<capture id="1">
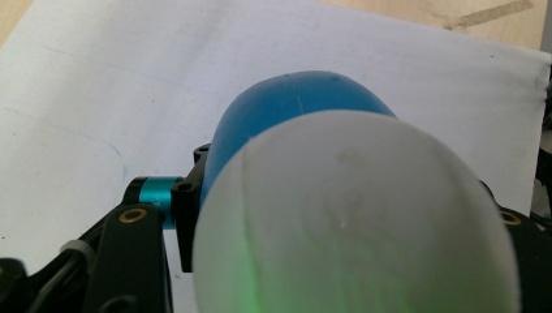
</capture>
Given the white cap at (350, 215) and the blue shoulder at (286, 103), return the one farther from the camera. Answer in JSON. {"value": "blue shoulder"}
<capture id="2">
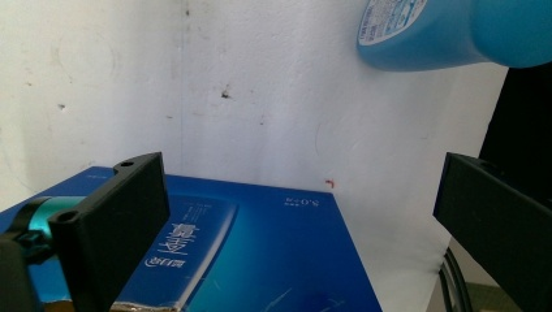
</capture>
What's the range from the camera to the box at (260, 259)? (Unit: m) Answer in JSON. {"value_m": 0.175}
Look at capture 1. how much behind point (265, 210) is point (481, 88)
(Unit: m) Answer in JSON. {"value_m": 0.175}
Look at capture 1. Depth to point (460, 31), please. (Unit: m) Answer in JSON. {"value_m": 0.273}
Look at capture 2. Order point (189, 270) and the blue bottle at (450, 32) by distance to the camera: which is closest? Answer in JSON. {"value": "blue bottle at (450, 32)"}
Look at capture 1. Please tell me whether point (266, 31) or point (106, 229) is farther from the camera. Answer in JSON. {"value": "point (266, 31)"}
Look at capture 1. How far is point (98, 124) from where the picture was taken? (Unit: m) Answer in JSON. {"value_m": 0.260}
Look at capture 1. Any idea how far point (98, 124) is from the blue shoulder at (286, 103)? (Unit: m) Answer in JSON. {"value_m": 0.238}
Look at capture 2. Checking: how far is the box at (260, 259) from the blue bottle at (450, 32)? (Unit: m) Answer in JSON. {"value_m": 0.153}
